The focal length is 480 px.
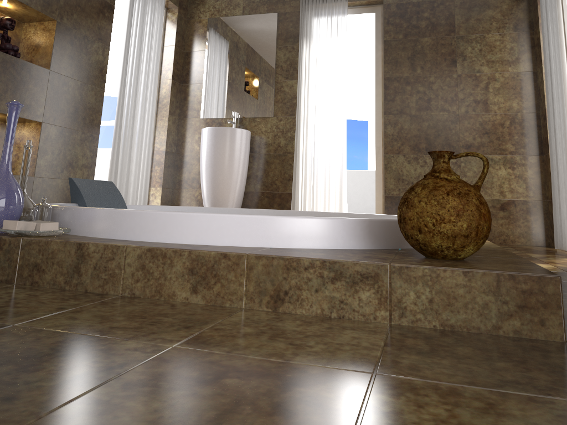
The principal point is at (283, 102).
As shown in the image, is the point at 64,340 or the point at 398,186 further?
the point at 398,186

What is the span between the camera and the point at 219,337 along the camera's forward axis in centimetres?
87

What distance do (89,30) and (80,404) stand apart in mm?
3418

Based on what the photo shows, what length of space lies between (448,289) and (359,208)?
5.86 meters

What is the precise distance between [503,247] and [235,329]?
3171 mm

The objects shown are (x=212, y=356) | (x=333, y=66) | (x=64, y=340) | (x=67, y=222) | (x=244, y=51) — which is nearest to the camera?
(x=212, y=356)

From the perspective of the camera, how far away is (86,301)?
1.13m

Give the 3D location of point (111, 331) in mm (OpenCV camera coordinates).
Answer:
(-316, 420, 876)

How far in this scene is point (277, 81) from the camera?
469 centimetres

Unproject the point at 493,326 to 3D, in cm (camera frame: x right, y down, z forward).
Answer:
(42, 45, 97)

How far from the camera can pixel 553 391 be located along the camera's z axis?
0.67m

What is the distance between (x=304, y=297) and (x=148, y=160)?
340 centimetres

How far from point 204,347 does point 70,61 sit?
3041 mm

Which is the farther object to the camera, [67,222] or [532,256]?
[532,256]

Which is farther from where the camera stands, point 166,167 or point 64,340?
point 166,167

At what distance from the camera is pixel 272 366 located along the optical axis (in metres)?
0.72

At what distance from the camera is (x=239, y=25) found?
493 cm

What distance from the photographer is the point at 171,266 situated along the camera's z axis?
1188mm

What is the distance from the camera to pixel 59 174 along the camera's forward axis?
3.29 metres

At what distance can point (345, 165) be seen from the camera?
4318 mm

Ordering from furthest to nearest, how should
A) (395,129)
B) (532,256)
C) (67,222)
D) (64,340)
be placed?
(395,129) > (532,256) > (67,222) > (64,340)

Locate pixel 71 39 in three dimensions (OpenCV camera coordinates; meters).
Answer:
(-1.52, -0.46, 3.43)

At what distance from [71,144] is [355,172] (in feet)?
14.2
